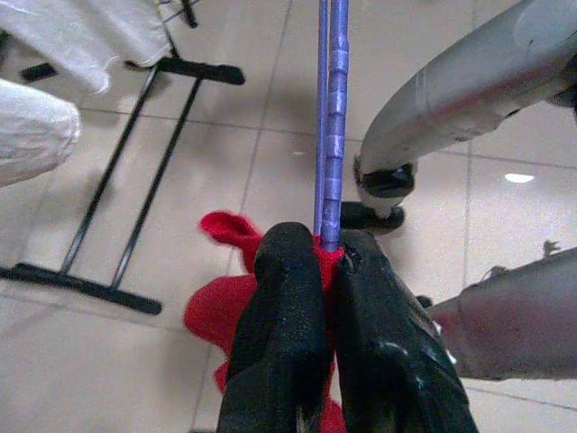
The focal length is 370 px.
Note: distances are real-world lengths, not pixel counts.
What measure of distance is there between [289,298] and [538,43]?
1.114 feet

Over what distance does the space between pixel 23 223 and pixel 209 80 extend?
1.960 ft

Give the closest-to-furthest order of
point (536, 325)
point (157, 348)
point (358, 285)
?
1. point (358, 285)
2. point (536, 325)
3. point (157, 348)

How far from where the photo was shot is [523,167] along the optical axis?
2.899 feet

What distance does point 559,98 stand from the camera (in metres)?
0.324

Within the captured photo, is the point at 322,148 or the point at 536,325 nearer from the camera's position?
the point at 322,148

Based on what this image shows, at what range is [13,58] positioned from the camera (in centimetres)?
105.6

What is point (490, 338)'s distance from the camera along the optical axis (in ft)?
1.005

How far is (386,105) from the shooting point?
46.5 cm

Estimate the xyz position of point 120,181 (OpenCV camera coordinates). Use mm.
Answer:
(-431, -94, 915)

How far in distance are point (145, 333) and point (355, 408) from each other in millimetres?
854

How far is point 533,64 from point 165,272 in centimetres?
77.7

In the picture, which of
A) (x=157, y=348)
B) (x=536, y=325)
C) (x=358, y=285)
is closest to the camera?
(x=358, y=285)

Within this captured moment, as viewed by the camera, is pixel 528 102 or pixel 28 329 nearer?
pixel 528 102

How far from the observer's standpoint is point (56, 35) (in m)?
0.620

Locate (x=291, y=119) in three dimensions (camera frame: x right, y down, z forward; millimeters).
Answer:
(1, -260, 951)

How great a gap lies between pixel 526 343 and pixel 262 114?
817 millimetres

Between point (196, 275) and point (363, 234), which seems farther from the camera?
point (196, 275)

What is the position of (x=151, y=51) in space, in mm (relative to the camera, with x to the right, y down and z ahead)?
(-293, -352, 759)

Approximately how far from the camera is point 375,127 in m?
0.494

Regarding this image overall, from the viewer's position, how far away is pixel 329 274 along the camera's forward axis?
3.14 inches

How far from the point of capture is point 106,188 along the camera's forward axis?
911mm

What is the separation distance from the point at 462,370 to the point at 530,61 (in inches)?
10.92
